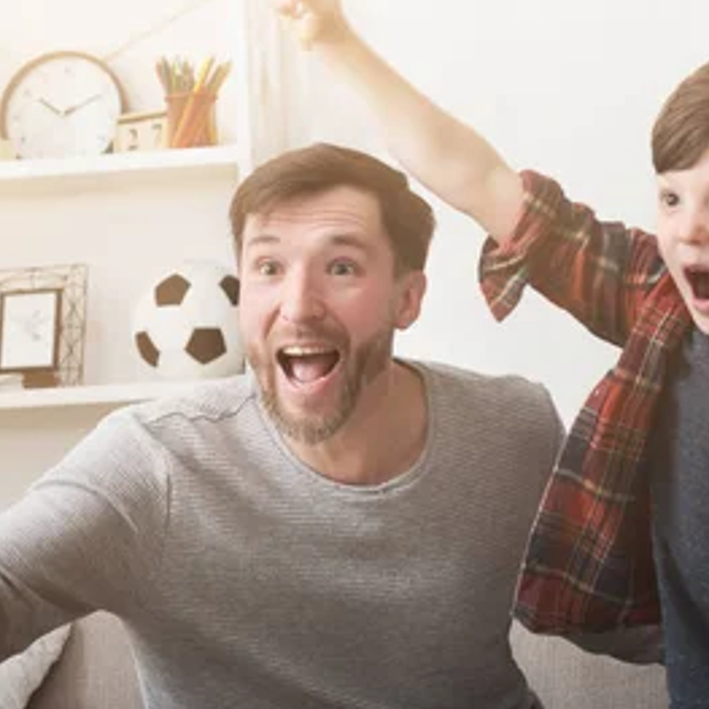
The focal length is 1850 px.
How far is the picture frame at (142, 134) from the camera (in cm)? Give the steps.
Edges: (113, 135), (167, 135)
Physical size ≈ 9.3 cm
Size in the image = 167 - 113 = 54 px
Distance = focal length * physical size / size in the image = 1850 * 9.3 / 54 = 318.6 cm
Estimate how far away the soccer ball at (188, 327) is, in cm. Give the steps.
Edges: (189, 262), (189, 379)
Physical size ≈ 19.0 cm
Size in the image = 379 - 262 = 117 px
Distance = focal length * physical size / size in the image = 1850 * 19.0 / 117 = 300.4 cm
